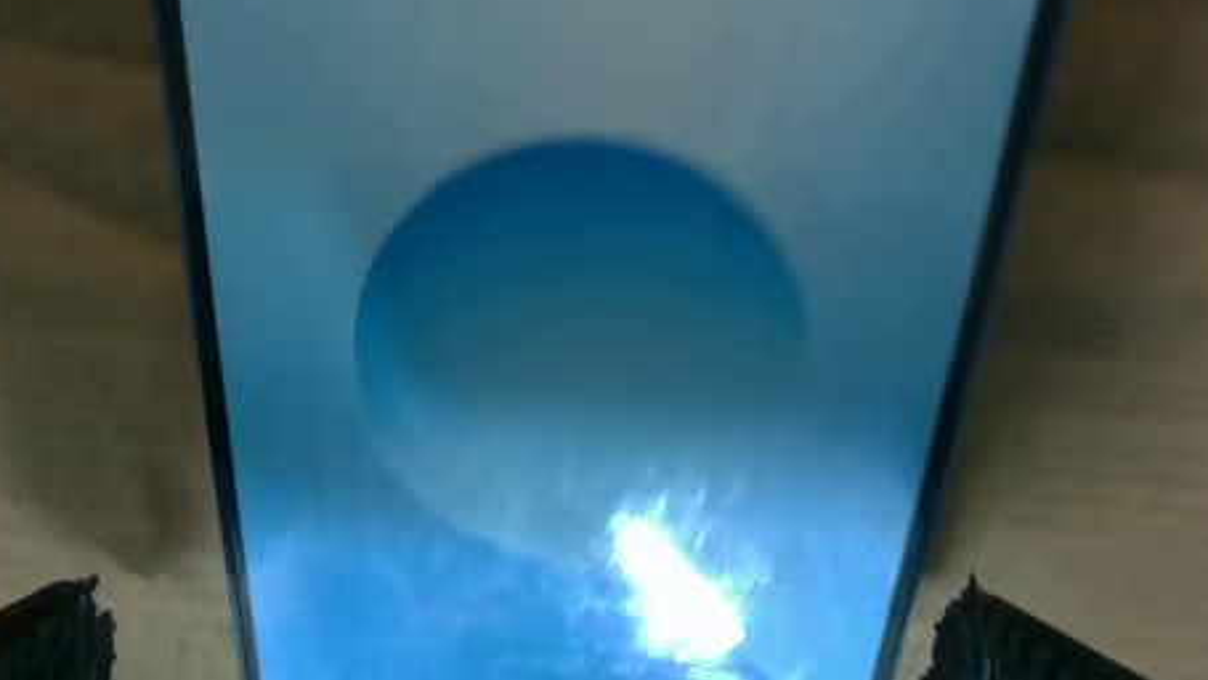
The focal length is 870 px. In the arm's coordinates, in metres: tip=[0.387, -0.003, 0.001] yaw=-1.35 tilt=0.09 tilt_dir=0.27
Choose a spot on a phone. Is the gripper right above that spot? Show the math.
Phone: pixel (606, 99)
Spot straight below the gripper: (519, 623)
Offset right in the image ≈ 0.008 m
Offset up in the image ≈ 0.057 m
Image right, in the arm's axes = (cos(yaw), sin(yaw)) = (cos(-1.35), sin(-1.35)) = (0.219, -0.976)
Image up, in the arm's axes = (-sin(yaw), cos(yaw)) = (0.976, 0.219)
Move = offset right * image right + offset up * image up = 0.008 * (0.219, -0.976) + 0.057 * (0.976, 0.219) = (0.057, 0.005) m
Target = tip + move = (0.387, -0.003) + (0.057, 0.005) = (0.444, 0.002) m
Length of the move = sqrt(0.057^2 + 0.005^2) = 0.057 m
Lined up (within 0.02 m)? 0.057 >= 0.02, so no
